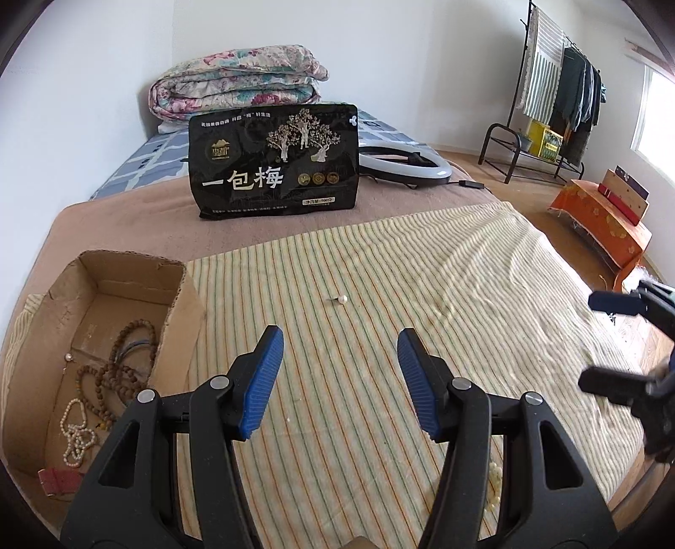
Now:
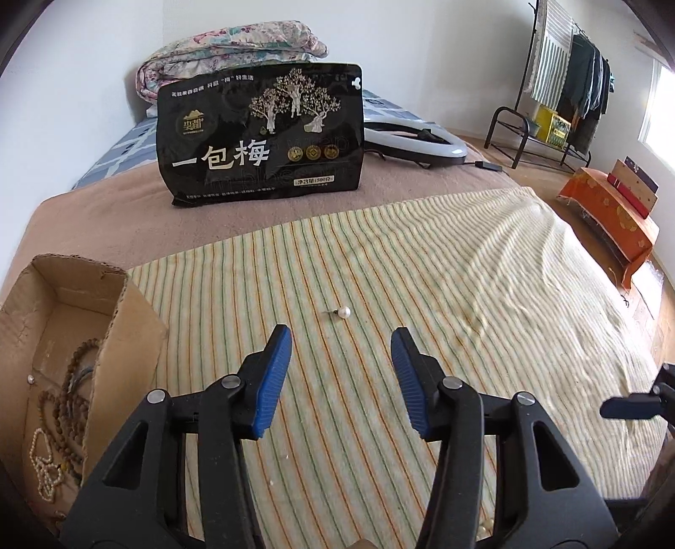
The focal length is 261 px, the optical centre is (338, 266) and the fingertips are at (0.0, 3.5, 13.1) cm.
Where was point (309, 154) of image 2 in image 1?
[315, 179]
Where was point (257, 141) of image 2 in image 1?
[273, 168]
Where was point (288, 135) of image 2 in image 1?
[298, 163]
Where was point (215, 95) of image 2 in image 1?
[239, 128]
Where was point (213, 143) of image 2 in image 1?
[237, 168]
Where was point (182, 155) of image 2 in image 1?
[210, 176]
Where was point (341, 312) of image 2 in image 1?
[340, 299]
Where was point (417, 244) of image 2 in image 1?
[400, 251]
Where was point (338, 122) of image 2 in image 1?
[338, 153]
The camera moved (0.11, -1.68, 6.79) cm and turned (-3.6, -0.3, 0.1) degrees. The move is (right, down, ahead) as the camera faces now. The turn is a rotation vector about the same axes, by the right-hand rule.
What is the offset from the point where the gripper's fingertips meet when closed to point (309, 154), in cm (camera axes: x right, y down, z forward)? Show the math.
In image 1: (315, 179)
Lens distortion: small
Without the rotation = (315, 179) rotated by (3.6, 0.3, -0.1) degrees = (316, 160)
Shift in x = 316 - 309 = 7 px, too small to triangulate
Depth ~ 26.3 cm
Right of the camera ~ -3.2 cm
Down from the camera ~ -12.2 cm
Offset = (right, down, depth) - fingertips = (-3.2, -12.2, 26.3) - (0.0, 3.5, 13.1) = (-3.2, -15.7, 13.2) cm
If I closed now, would that point be between the fingertips? no
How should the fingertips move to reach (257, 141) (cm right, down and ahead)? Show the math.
In image 1: (273, 168)
Lens distortion: too large to triangulate
Depth ~ 24.9 cm
Right of the camera ~ -8.8 cm
Down from the camera ~ -13.5 cm
Offset = (right, down, depth) - fingertips = (-8.8, -13.5, 24.9) - (0.0, 3.5, 13.1) = (-8.8, -17.0, 11.8) cm
If I closed now, would that point be between the fingertips? no
